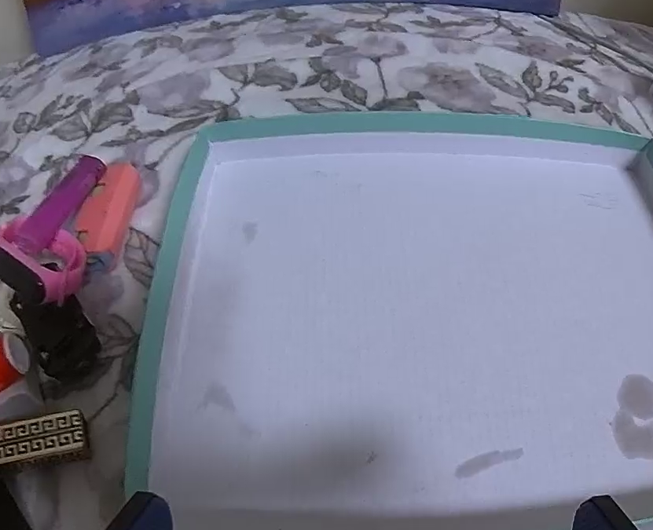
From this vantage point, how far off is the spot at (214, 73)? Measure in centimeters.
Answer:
Approx. 35.2 centimeters
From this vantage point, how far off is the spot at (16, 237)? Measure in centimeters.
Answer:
Approx. 21.0 centimeters
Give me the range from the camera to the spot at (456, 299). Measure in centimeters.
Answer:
Approx. 22.5 centimeters
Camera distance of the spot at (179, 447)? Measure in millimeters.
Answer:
Approx. 191 millimeters
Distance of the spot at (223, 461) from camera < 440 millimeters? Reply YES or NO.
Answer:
YES
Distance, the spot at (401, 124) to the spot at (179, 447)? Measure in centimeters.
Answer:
Approx. 21.0 centimeters
